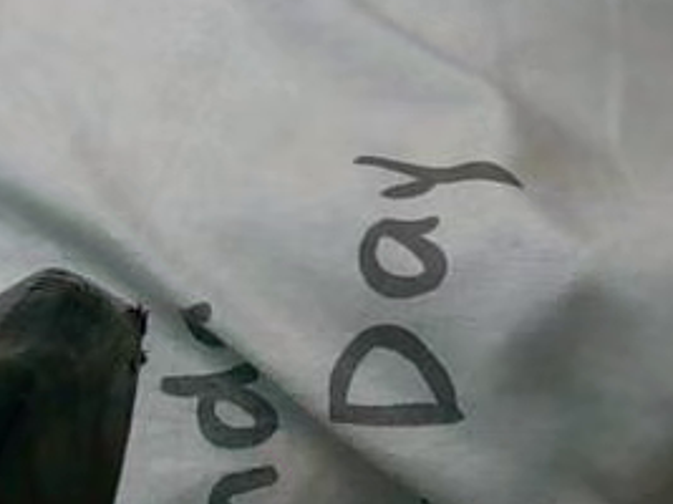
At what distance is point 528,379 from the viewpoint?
6.62 inches

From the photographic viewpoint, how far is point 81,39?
24.1 cm

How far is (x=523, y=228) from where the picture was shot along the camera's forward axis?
0.174 meters

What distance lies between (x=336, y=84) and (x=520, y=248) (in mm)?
63

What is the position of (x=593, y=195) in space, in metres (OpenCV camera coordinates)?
(0.046, -0.010, 0.183)

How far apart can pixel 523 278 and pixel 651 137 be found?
0.065 metres

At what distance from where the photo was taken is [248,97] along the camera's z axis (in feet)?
0.705

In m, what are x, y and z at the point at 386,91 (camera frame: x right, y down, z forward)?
(0.010, -0.032, 0.211)

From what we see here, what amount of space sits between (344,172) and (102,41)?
0.078 metres

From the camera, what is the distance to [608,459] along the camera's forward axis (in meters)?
0.169

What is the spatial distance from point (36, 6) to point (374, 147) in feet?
0.369

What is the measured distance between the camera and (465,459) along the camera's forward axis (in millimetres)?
173

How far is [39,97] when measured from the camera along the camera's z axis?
0.747 ft

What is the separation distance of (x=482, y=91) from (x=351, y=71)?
0.028 meters

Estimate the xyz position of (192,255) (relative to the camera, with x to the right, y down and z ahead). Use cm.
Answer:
(-2.6, 0.1, 19.1)

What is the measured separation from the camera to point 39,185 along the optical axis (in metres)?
0.209

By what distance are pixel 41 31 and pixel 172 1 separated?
32mm

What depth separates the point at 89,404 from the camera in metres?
0.088
